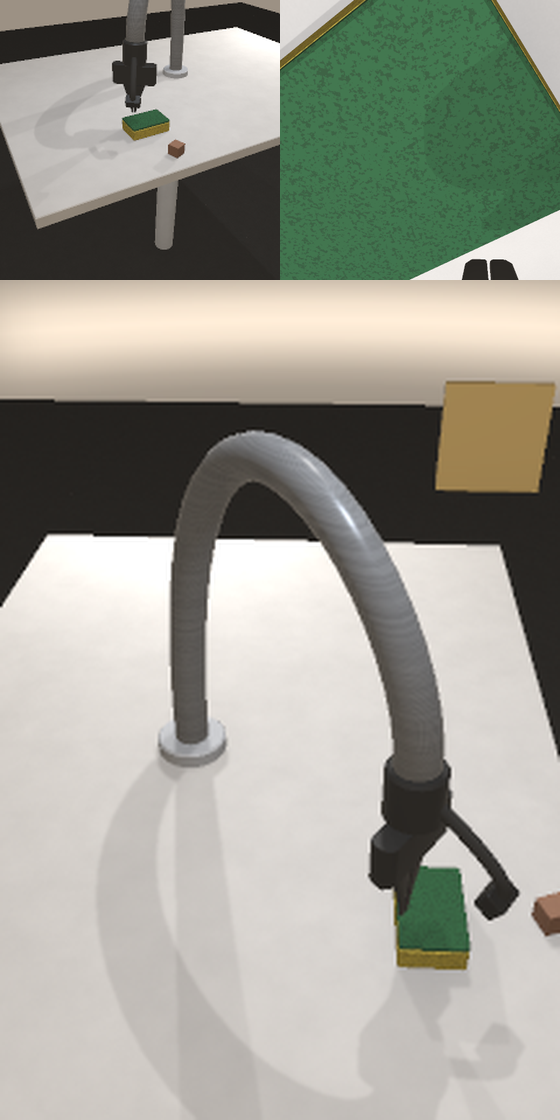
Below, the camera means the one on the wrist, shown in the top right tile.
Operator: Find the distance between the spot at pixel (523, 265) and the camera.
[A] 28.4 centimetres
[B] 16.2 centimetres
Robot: [B]
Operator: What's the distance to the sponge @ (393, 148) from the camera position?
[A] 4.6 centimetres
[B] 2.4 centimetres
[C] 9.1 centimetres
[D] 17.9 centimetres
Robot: [C]
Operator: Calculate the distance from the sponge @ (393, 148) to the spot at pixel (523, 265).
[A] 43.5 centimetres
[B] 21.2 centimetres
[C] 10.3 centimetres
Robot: [C]
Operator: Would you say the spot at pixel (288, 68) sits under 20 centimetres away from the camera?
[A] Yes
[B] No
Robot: [A]
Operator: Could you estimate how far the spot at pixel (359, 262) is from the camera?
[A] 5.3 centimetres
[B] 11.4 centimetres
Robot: [B]
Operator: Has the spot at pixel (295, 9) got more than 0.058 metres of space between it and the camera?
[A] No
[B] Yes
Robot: [B]
